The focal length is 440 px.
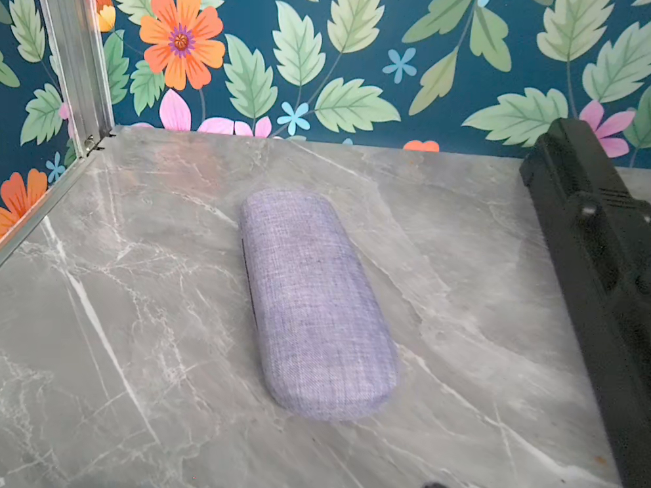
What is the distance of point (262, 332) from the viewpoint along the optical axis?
0.221m

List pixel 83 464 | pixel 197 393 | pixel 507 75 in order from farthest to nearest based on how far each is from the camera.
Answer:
pixel 507 75 > pixel 197 393 > pixel 83 464

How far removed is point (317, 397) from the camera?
20.6 cm

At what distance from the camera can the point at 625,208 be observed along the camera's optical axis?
1.044ft

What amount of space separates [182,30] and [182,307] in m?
0.297

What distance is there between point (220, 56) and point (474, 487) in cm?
39.4

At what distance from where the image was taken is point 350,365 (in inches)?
8.34

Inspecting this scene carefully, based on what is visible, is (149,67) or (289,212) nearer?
(289,212)

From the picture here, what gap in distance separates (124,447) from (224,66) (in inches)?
14.29

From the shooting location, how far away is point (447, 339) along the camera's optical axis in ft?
0.876

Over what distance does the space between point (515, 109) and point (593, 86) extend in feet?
0.179

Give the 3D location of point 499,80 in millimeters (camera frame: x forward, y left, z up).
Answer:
(440, -140, 132)

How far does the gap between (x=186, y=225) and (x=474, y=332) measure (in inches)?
7.75

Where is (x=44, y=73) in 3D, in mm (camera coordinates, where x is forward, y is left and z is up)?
(393, 282, 164)

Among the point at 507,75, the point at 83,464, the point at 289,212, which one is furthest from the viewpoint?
the point at 507,75

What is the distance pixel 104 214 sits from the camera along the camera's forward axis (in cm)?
31.9

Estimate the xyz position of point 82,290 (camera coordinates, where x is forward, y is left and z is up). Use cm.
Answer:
(25.3, 15.6, -2.8)

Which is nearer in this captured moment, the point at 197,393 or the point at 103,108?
the point at 197,393

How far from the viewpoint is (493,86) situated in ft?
1.453

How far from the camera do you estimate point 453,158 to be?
1.477 feet

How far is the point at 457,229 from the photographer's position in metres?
0.356

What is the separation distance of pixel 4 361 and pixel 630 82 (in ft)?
1.658

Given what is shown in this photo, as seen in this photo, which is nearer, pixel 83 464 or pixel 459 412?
pixel 83 464
